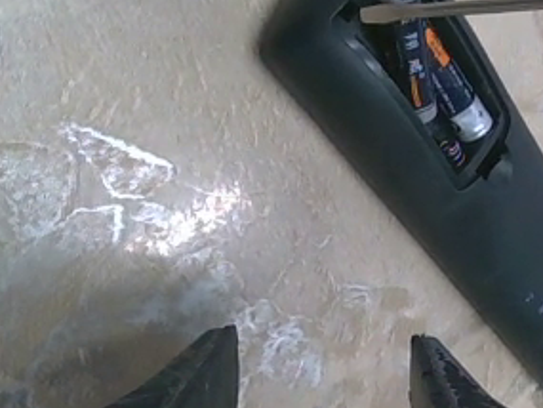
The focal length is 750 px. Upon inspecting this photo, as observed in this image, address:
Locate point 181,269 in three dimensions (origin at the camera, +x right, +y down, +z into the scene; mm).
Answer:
(-20, 15, 170)

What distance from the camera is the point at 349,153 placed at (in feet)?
0.59

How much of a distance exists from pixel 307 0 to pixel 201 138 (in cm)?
3.8

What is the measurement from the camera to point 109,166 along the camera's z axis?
0.523 ft

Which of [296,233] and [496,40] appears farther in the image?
[496,40]

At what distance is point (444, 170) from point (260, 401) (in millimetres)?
73

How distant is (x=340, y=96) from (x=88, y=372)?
3.21 inches

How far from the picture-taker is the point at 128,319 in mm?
164

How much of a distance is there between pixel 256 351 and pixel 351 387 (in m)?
0.03

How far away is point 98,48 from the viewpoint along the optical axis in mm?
157

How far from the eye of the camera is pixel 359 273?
195mm

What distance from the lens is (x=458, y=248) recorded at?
0.19 metres

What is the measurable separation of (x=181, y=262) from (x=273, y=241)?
0.078ft

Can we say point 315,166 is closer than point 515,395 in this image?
Yes

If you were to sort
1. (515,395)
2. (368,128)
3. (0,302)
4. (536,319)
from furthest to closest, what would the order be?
(515,395), (536,319), (368,128), (0,302)

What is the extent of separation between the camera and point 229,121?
0.17m

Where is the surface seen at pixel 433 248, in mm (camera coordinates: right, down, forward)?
(43, 12, 192)

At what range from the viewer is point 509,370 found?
229mm

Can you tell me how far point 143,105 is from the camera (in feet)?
0.53

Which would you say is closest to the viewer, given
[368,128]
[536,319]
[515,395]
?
[368,128]

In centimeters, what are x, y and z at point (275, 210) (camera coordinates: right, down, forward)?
(0.1, 0.2, 18.1)

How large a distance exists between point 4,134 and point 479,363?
0.489ft
